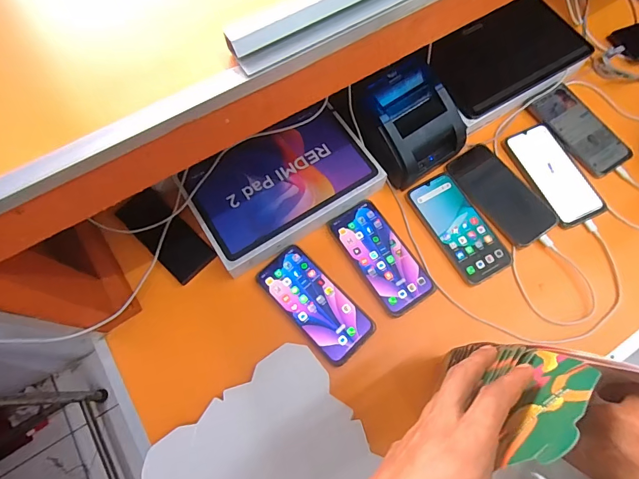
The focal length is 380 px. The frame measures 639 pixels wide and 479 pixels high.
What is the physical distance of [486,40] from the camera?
0.660 metres

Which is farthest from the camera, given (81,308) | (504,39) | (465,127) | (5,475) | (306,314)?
(5,475)

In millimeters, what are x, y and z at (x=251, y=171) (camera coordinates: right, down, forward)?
(-101, -101, 567)

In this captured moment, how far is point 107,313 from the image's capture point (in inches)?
18.96

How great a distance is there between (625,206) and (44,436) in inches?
71.05

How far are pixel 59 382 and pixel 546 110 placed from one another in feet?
5.646

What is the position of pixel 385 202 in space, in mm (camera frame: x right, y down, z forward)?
(103, -58, 595)

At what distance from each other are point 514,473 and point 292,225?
0.369 meters

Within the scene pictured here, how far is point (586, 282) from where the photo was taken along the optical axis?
1.788 ft

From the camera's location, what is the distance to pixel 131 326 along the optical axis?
0.515m

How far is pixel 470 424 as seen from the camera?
0.214 meters

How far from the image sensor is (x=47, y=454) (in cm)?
134.4

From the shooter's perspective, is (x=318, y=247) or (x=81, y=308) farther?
(x=318, y=247)

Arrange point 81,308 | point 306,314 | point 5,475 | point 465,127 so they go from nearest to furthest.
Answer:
1. point 81,308
2. point 306,314
3. point 465,127
4. point 5,475

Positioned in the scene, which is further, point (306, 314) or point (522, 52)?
point (522, 52)

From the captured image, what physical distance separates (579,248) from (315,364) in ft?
1.380

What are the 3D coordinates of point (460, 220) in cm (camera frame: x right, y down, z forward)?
(21.2, -2.8, 57.5)

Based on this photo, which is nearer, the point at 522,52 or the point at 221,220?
the point at 221,220

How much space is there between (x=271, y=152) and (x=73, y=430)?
53.02 inches

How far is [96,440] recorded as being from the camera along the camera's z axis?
1268 millimetres

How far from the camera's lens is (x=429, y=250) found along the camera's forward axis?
56.4 cm

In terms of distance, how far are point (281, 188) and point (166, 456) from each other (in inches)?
14.62

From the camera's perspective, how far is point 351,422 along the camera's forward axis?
47.2 cm
